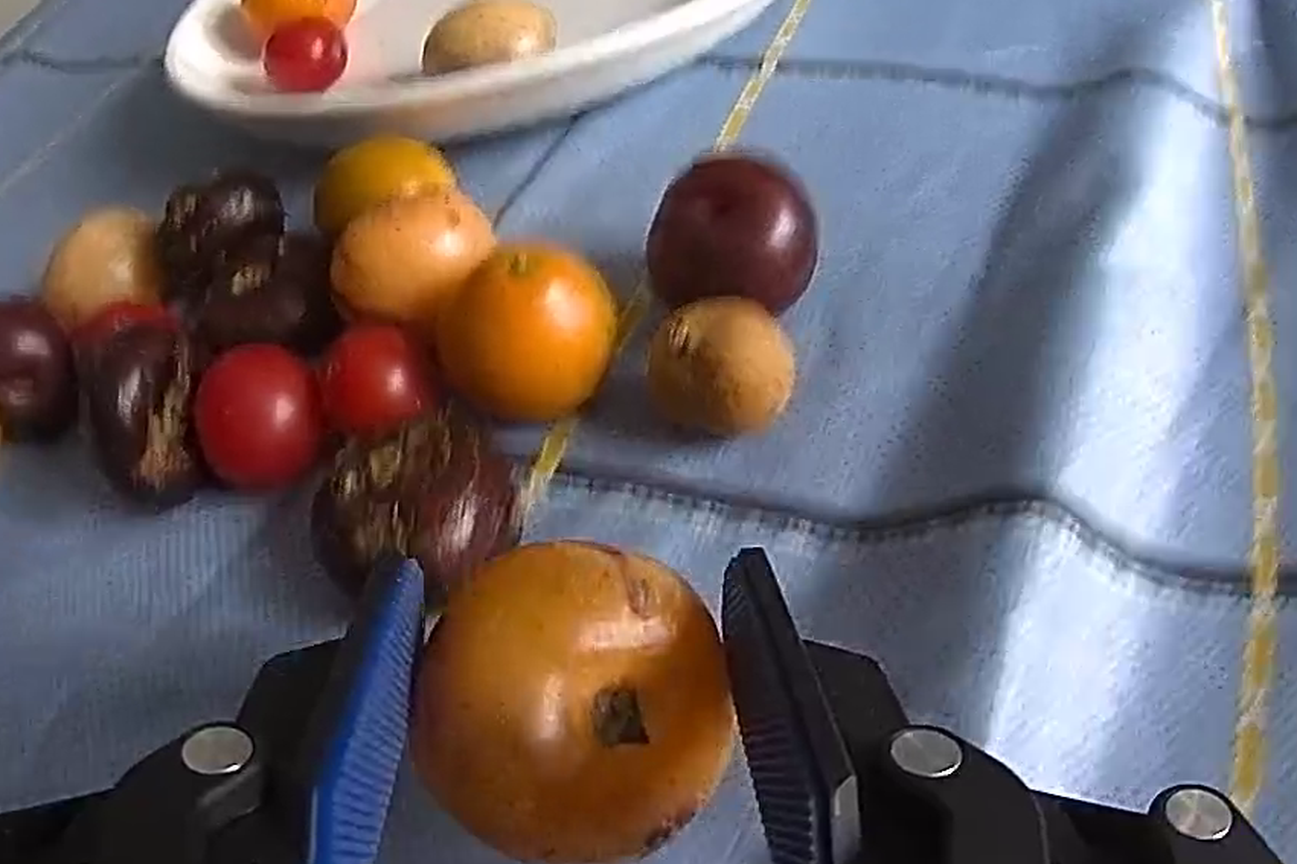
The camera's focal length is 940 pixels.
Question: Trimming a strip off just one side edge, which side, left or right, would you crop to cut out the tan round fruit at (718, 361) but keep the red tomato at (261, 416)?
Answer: Right

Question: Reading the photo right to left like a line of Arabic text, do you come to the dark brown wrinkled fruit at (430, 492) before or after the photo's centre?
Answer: After

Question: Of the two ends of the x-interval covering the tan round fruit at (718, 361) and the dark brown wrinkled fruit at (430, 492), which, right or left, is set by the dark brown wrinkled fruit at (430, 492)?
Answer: Left

